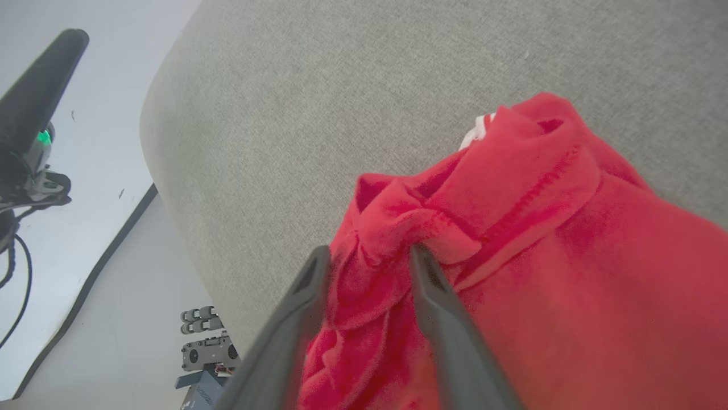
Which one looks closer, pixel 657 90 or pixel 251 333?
pixel 657 90

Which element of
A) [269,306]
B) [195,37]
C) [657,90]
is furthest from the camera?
[195,37]

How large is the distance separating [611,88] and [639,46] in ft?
0.085

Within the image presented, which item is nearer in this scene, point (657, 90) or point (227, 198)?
point (657, 90)

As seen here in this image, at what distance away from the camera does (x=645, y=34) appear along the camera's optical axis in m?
0.125

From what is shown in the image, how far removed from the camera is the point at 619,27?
5.14 inches

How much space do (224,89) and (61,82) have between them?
0.121 metres

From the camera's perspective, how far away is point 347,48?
0.680ft

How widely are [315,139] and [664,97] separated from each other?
0.621ft

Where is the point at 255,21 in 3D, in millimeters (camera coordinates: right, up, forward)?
(-107, 181, 269)

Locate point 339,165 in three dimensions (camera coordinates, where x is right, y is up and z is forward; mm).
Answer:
(-16, 27, 190)

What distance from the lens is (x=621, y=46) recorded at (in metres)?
0.128

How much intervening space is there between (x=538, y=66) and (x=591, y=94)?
2.9 cm

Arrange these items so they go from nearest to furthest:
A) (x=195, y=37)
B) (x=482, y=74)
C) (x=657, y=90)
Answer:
(x=657, y=90) < (x=482, y=74) < (x=195, y=37)

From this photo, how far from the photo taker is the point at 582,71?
0.436 feet

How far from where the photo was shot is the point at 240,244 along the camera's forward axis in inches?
8.97

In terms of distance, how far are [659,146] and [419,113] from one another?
0.369 feet

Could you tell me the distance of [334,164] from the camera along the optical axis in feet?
0.629

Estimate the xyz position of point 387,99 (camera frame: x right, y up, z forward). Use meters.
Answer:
(0.015, 0.069, 0.182)

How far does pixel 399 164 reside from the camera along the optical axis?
0.554 feet

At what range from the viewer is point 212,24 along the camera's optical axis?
1.003 ft

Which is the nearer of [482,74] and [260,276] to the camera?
[482,74]

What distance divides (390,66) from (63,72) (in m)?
0.210
